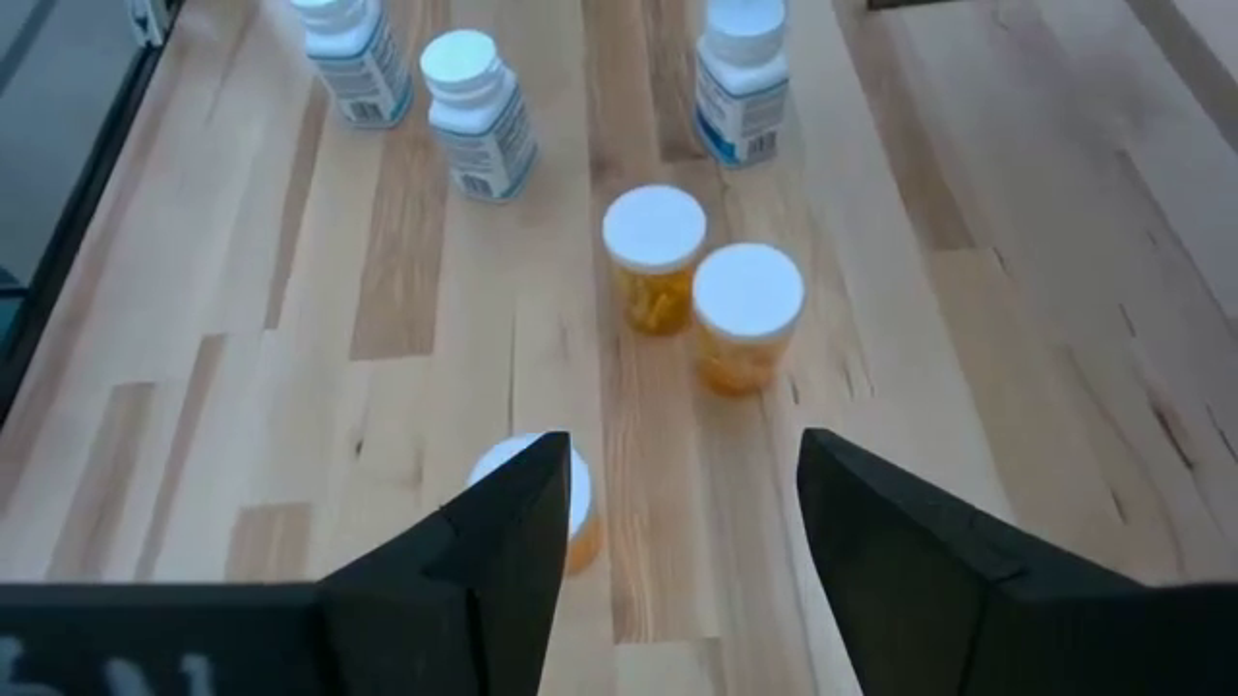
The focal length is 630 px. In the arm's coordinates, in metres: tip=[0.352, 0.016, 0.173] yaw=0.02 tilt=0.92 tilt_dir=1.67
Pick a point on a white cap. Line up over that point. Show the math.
White cap: pixel (654, 215)
Going straight down, the gripper lands at: (698, 627)
Gap right in the image ≈ -0.009 m
Gap up in the image ≈ 0.157 m
Image right, in the arm's axes = (cos(yaw), sin(yaw)) = (cos(0.02), sin(0.02)) = (1.000, 0.020)
Image up, in the arm's axes = (-sin(yaw), cos(yaw)) = (-0.020, 1.000)
Move = gap right × image right + gap up × image up = -0.009 × (1.000, 0.020) + 0.157 × (-0.020, 1.000) = (-0.012, 0.157) m
Target = tip + move = (0.352, 0.016) + (-0.012, 0.157) = (0.340, 0.173) m
Length of the move = √((-0.012)² + 0.157²) = 0.157 m
Already lined up (within 0.02 m)? 0.157 ≥ 0.02, so no
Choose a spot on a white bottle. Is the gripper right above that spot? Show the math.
White bottle: pixel (478, 118)
Going straight down, the gripper lands at: (698, 627)
Gap right in the image ≈ -0.098 m
Gap up in the image ≈ 0.234 m
Image right, in the arm's axes = (cos(yaw), sin(yaw)) = (cos(0.02), sin(0.02)) = (1.000, 0.020)
Image up, in the arm's axes = (-sin(yaw), cos(yaw)) = (-0.020, 1.000)
Move = gap right × image right + gap up × image up = -0.098 × (1.000, 0.020) + 0.234 × (-0.020, 1.000) = (-0.103, 0.232) m
Target = tip + move = (0.352, 0.016) + (-0.103, 0.232) = (0.249, 0.248) m
Length of the move = √((-0.103)² + 0.232²) = 0.254 m
Lined up (within 0.02 m)? 0.254 ≥ 0.02, so no
